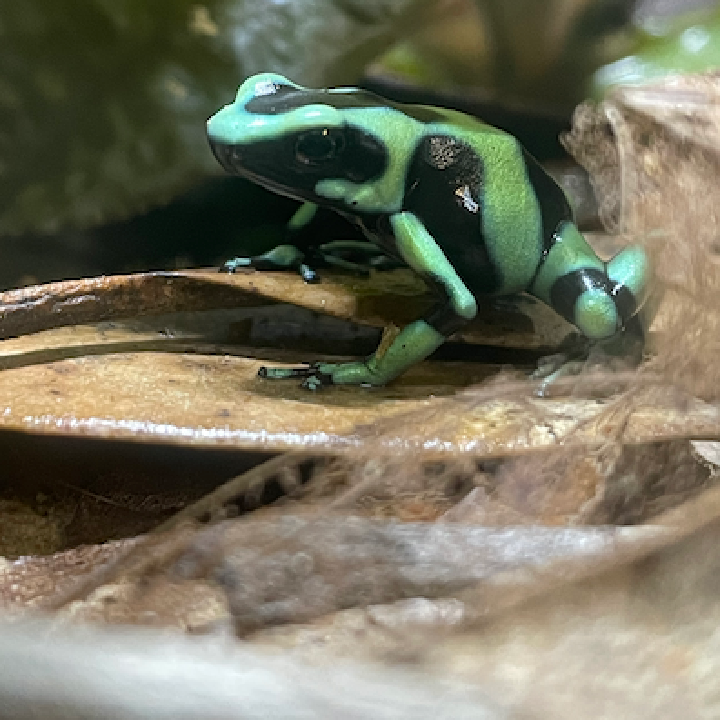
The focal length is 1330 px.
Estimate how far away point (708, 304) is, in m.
0.087
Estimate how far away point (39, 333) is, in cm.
8.8
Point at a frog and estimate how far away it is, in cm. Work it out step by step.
Pixel: (422, 211)
Opposite edges: (215, 113), (637, 313)
Size in pixels = √((637 − 215)² + (313 − 113)²) = 467 px
True size ≈ 3.5 cm
Depth = focal length × true size / size in pixels = 1330 × 3.5 / 467 = 10.0 cm
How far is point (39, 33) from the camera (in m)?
0.129
